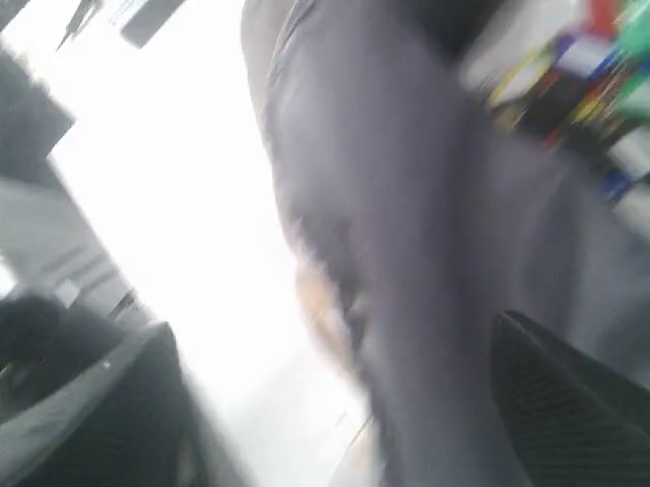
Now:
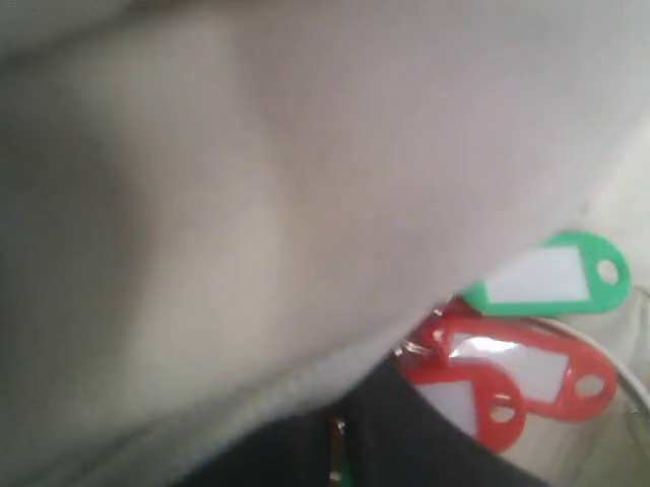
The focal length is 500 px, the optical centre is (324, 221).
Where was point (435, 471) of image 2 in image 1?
on the gripper
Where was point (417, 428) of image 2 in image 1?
on the gripper
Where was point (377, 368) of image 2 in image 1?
on the gripper
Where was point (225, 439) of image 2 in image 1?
on the gripper
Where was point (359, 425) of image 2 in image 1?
on the gripper
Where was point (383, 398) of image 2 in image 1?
on the gripper
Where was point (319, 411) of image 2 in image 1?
on the gripper
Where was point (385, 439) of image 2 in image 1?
on the gripper
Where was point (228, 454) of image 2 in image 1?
on the gripper
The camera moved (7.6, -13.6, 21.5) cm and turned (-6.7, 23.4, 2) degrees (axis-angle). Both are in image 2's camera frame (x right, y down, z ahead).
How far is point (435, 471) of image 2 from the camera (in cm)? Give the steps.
Match in image 1: it moves with the camera, so can't triangulate
Depth by eye ≈ 6.0 cm
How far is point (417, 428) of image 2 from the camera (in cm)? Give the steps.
Match in image 1: it moves with the camera, so can't triangulate
Depth by eye ≈ 7.2 cm
